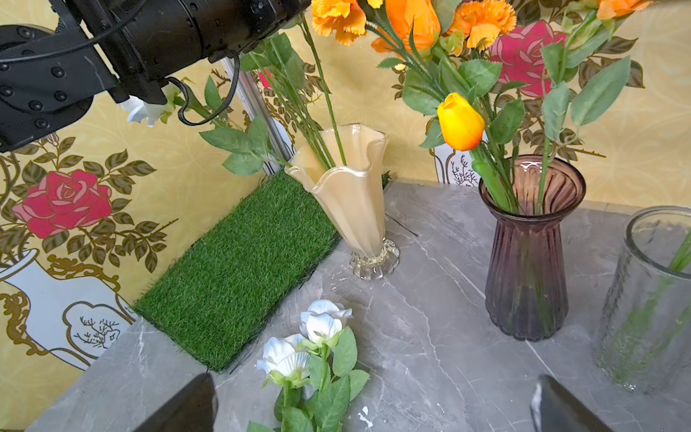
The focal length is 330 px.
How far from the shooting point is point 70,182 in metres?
0.610

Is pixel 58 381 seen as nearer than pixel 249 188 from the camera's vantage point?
Yes

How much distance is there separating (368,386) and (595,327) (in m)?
0.304

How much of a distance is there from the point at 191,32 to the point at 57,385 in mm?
691

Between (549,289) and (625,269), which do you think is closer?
(625,269)

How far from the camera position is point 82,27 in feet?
0.788

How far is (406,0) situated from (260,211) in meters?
0.621

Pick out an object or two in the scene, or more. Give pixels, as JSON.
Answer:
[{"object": "clear glass cylinder", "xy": [664, 305]}]

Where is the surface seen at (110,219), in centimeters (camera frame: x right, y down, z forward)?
(-45.2, 0.5, 66.8)

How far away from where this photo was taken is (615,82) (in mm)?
254

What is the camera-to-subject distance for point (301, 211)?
2.464ft

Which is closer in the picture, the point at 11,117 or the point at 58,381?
the point at 11,117

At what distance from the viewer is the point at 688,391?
13.11 inches

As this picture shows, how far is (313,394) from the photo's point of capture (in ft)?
1.504

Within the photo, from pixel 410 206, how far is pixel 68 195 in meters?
0.627

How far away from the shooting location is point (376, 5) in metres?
0.247

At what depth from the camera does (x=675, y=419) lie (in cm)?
32.2

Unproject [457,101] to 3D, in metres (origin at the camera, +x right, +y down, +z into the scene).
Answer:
(0.089, -0.084, 0.248)
